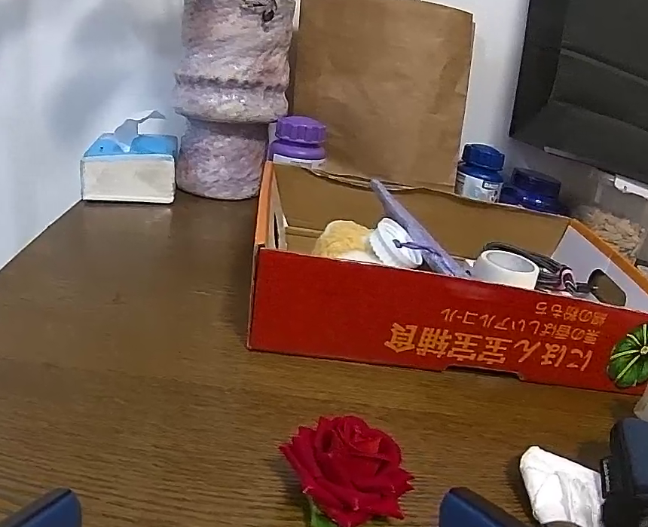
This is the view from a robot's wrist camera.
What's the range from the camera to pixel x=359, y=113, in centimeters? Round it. around 64 centimeters
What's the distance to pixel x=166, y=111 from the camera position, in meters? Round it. around 0.70 meters
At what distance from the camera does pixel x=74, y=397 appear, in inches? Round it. around 11 inches
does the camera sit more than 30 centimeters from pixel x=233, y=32 yes
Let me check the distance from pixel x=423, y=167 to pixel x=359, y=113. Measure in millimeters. around 97 millimeters
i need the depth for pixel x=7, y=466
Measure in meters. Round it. around 0.22 meters
